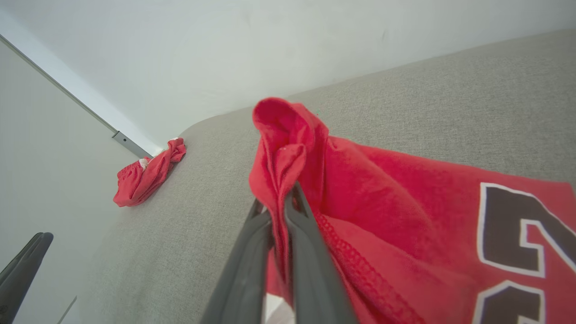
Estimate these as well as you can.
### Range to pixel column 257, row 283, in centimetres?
The range from the camera to pixel column 257, row 283 is 6.1 centimetres.

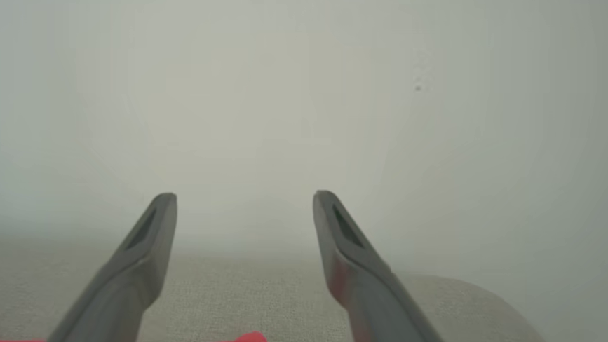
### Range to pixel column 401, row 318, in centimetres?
The range from the camera to pixel column 401, row 318 is 7.1 centimetres.

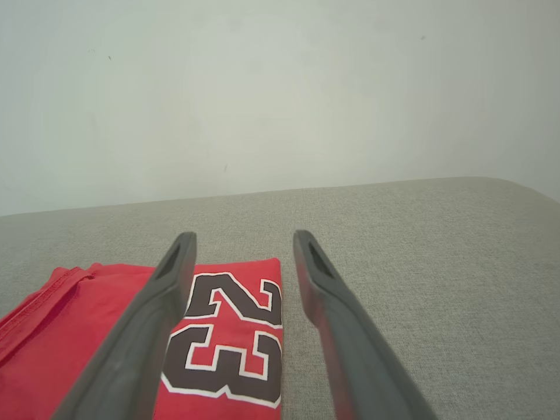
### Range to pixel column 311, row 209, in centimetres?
The range from the camera to pixel column 311, row 209 is 38.7 centimetres.

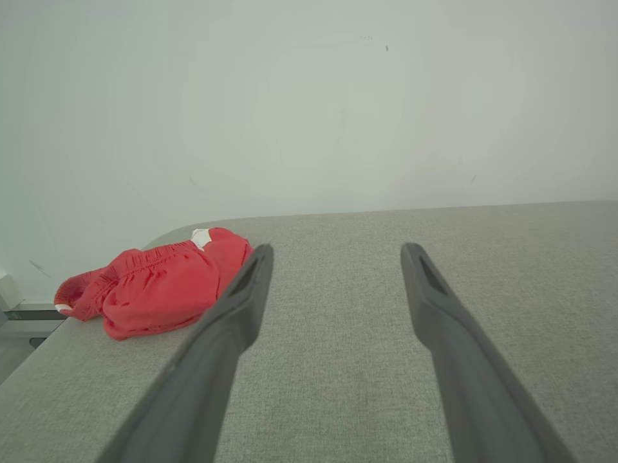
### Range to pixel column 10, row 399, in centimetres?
The range from the camera to pixel column 10, row 399 is 26.0 centimetres.

